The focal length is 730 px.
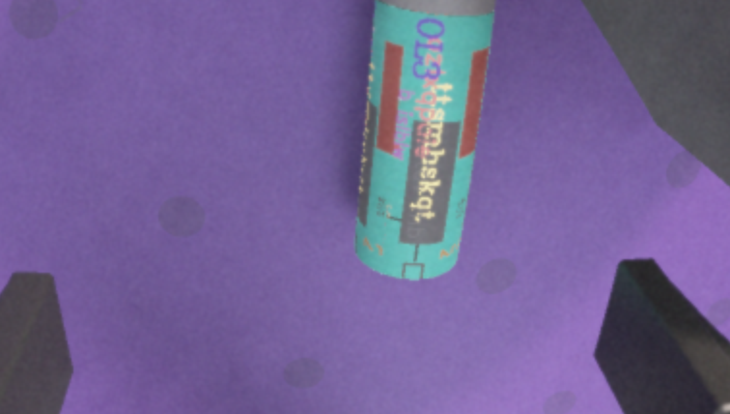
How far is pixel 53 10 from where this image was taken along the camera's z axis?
0.12m

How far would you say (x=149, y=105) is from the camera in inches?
5.36

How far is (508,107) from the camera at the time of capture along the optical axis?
0.15 metres

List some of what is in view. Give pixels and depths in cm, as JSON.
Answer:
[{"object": "battery", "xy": [425, 76], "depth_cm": 12.0}]

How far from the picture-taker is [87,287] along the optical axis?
0.15m

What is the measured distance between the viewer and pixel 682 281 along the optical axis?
179 mm

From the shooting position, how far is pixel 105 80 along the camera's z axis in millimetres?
132

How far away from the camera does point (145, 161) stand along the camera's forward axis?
0.465 ft

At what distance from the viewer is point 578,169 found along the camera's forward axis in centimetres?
15.8
